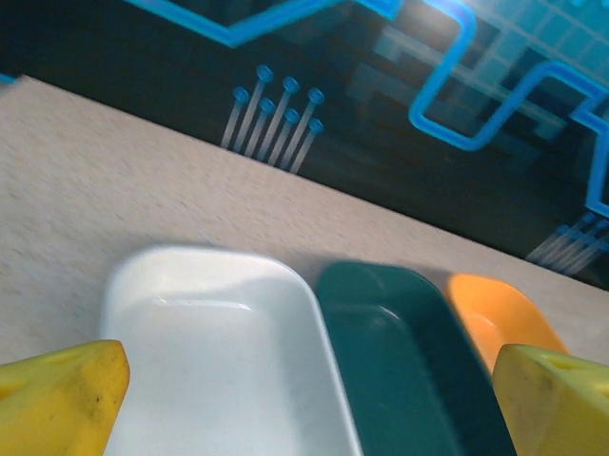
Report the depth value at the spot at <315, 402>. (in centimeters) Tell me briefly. The distance from the camera to the spot at <315, 402> is 28.5 centimeters.
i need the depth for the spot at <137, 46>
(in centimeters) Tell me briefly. The spot at <137, 46> has a depth from the camera of 45.0 centimeters.
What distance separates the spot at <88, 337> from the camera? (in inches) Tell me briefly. The spot at <88, 337> is at a depth of 11.2 inches.
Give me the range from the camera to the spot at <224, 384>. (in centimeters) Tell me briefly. Measured from the camera, the spot at <224, 384> is 30.0 centimeters away.
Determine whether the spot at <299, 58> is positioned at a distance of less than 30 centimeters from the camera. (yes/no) No
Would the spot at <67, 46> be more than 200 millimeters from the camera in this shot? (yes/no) Yes
